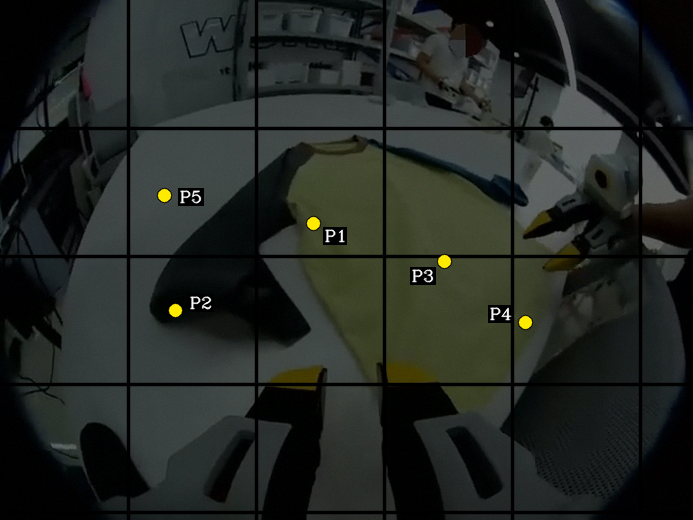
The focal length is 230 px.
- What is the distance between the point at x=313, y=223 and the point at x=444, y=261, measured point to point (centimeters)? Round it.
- about 14 cm
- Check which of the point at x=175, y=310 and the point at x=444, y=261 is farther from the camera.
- the point at x=444, y=261
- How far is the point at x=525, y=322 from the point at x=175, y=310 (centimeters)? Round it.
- about 32 cm
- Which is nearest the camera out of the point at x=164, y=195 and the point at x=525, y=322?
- the point at x=525, y=322
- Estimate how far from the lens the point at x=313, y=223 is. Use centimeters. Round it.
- about 23 cm
